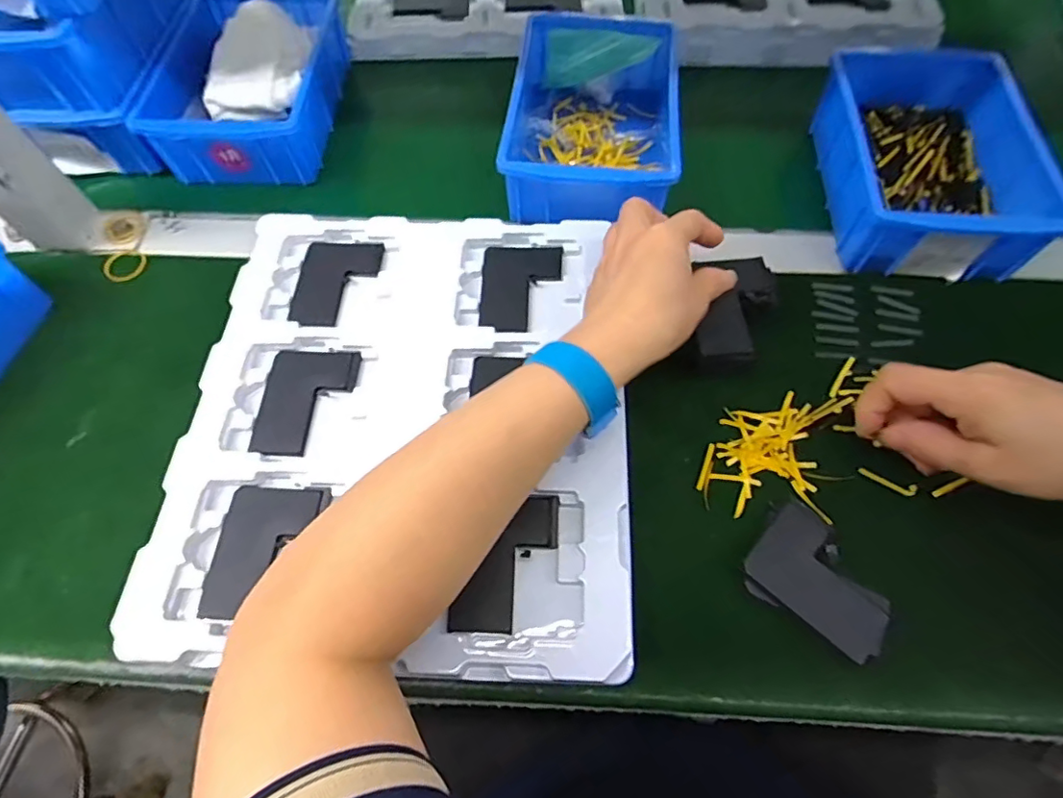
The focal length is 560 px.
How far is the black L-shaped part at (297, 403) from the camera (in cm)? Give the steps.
Edge pixels: (249, 450), (360, 355)
True size ≈ 9.8 cm
Size in the image = sqrt((360 - 249)^2 + (450 - 355)^2) = 146 px
Distance = focal length * true size / size in the image = 560 * 9.8 / 146 = 37.6 cm
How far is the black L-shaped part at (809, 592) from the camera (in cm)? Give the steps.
Edge pixels: (758, 538), (887, 626)
True size ≈ 9.0 cm
Size in the image = sqrt((887 - 758)^2 + (626 - 538)^2) = 156 px
Distance = focal length * true size / size in the image = 560 * 9.0 / 156 = 32.3 cm
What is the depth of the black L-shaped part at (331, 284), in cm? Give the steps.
Edge pixels: (288, 319), (384, 246)
True size ≈ 9.1 cm
Size in the image = sqrt((384 - 288)^2 + (319 - 246)^2) = 121 px
Distance = focal length * true size / size in the image = 560 * 9.1 / 121 = 42.1 cm
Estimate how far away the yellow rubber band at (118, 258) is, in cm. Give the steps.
Edge pixels: (101, 269), (148, 264)
True size ≈ 3.8 cm
Size in the image = sqrt((148 - 101)^2 + (269 - 264)^2) = 47 px
Distance = focal length * true size / size in the image = 560 * 3.8 / 47 = 45.3 cm
